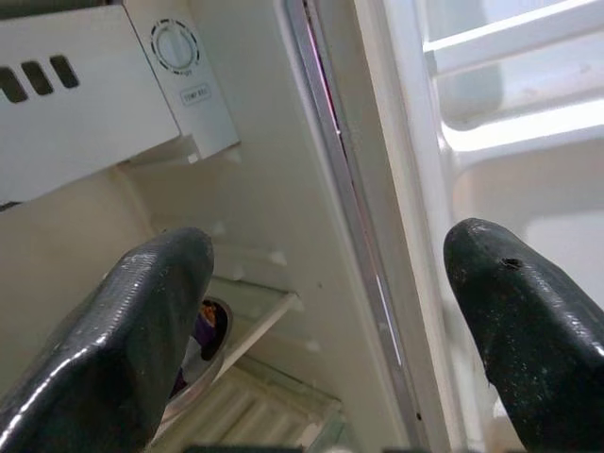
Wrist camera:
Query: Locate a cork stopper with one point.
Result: Not visible
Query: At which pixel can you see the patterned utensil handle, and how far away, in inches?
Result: Not in frame
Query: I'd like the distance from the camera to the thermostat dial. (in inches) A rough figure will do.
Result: 12
